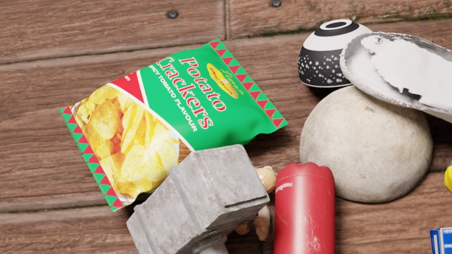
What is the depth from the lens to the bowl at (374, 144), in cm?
74.8
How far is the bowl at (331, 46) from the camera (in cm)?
78.6
